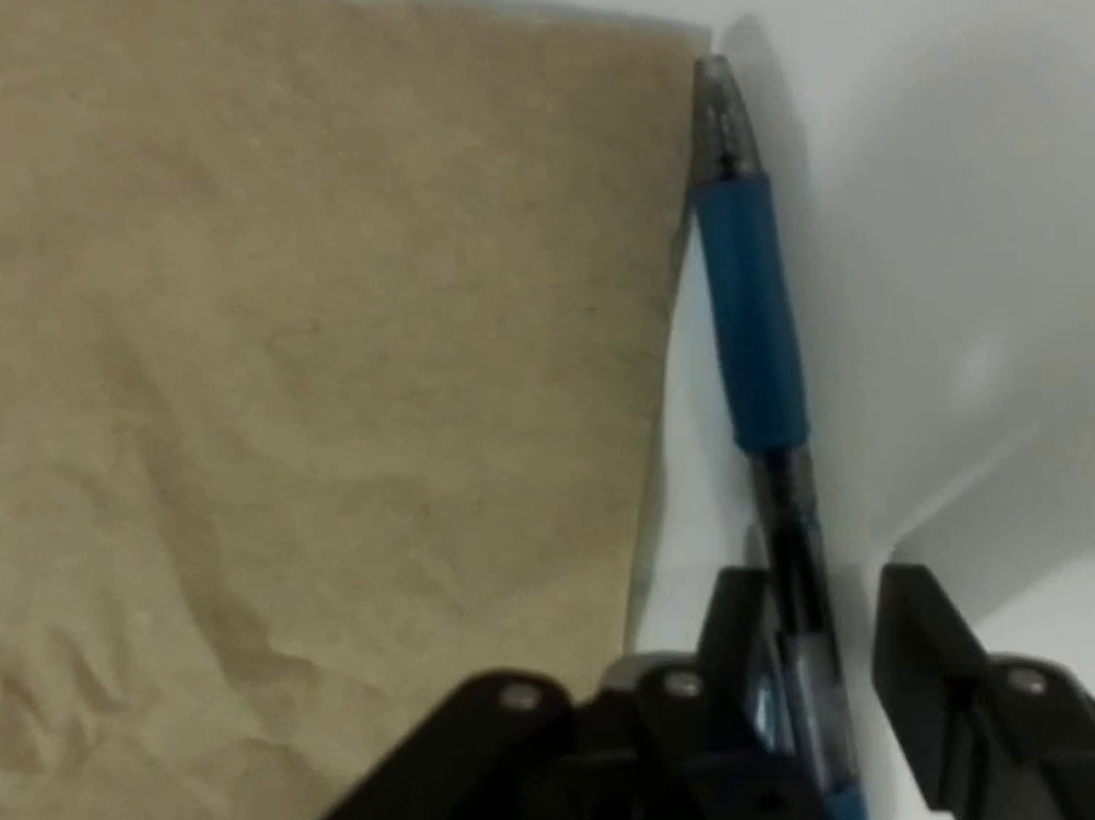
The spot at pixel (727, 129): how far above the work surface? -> 0.000 meters
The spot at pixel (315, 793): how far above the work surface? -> 0.017 meters
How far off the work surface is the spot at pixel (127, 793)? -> 0.017 meters
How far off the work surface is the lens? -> 0.156 meters
